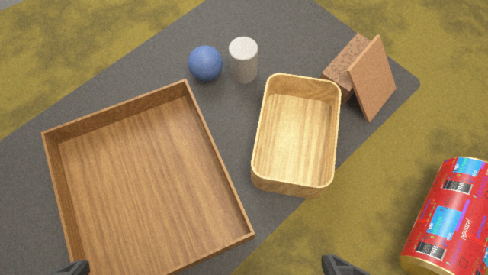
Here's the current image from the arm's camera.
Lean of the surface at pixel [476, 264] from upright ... 65°
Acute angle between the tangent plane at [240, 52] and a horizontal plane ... 0°
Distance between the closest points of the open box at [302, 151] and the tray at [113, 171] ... 2 cm
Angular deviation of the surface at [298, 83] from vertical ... 0°
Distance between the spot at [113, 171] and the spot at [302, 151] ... 21 cm
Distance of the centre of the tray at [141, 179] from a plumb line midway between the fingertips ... 13 cm
